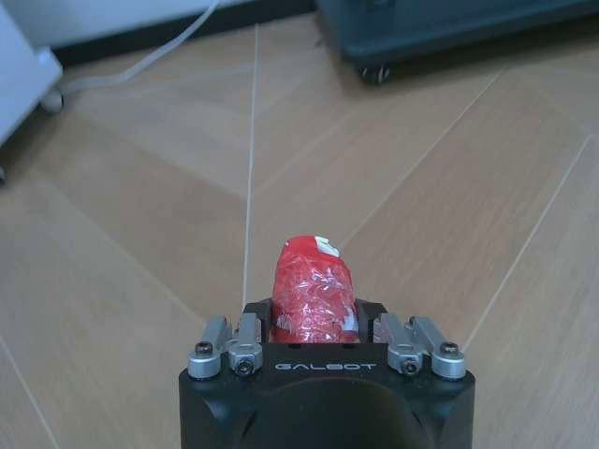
Question: Depth-wise, which is further back, the surface at column 416, row 213 or the surface at column 64, row 135?
Answer: the surface at column 64, row 135

Question: Find the parquet and give the pixel.
Answer: column 140, row 234

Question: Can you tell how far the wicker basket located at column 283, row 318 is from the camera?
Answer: wicker basket not visible

Question: How much distance separates the camera from the surface at column 231, row 51?
Answer: around 78.8 centimetres

